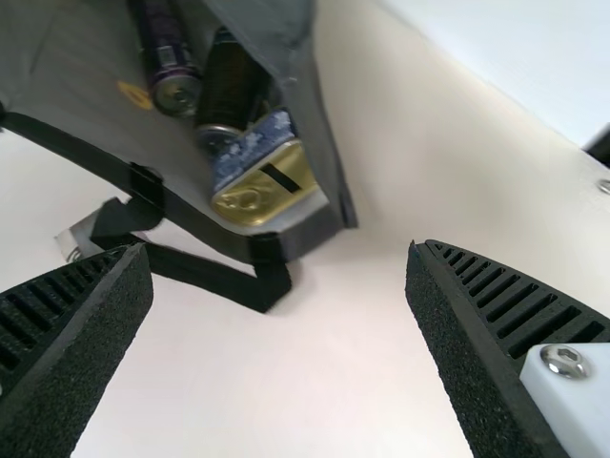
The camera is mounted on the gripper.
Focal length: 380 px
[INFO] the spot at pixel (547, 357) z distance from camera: 6 centimetres
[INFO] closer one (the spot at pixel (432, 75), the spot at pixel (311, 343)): The spot at pixel (311, 343)
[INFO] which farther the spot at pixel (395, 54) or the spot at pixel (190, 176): The spot at pixel (395, 54)
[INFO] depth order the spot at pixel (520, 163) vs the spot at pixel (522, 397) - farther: The spot at pixel (520, 163)
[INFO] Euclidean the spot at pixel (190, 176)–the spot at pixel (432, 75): 27 centimetres
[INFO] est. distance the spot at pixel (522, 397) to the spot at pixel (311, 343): 25 centimetres
